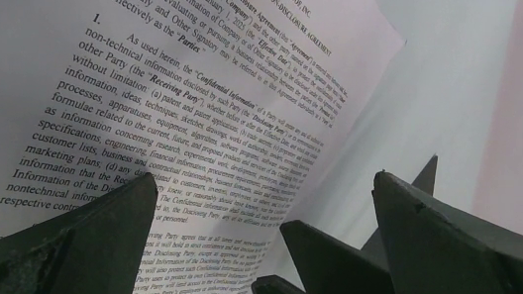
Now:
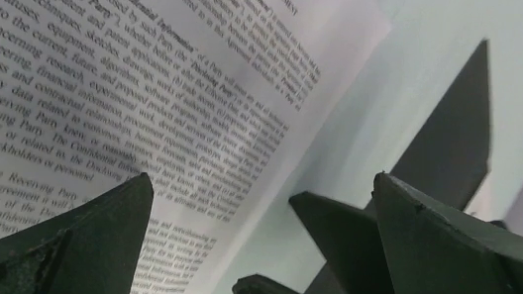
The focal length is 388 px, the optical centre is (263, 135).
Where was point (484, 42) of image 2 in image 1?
[435, 157]
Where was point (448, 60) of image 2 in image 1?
[411, 171]
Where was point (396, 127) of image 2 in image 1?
[369, 218]
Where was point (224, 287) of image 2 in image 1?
out of view
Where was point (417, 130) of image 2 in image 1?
hidden
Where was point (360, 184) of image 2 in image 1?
hidden
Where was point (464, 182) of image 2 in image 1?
hidden
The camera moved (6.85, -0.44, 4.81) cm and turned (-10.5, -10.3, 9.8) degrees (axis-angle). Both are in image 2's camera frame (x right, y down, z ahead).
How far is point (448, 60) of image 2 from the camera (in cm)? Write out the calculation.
Same point in image 1: (411, 171)
Lens distortion: small
Without the rotation = (411, 171) rotated by (10.5, 10.3, -9.8) degrees = (497, 65)
Parallax in x = 497 - 448 = 49 px
Pixels from centre = 497 - 263 = 234 px
Depth = (focal length * move right - pixels from centre * move ahead) / parallax = (388 * 6.85 - 234 * 4.81) / 49 = (2657.8 - 1125.54) / 49 = 1532.26 / 49 = 31.3 cm
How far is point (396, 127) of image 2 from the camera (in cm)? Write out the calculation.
Same point in image 1: (369, 218)
Lens distortion: small
Without the rotation = (369, 218) rotated by (10.5, 10.3, -9.8) degrees = (453, 123)
Parallax in x = 453 - 396 = 57 px
Pixels from centre = 453 - 263 = 190 px
Depth = (focal length * move right - pixels from centre * move ahead) / parallax = (388 * 6.85 - 190 * 4.81) / 57 = (2657.8 - 913.9) / 57 = 1743.9 / 57 = 30.6 cm
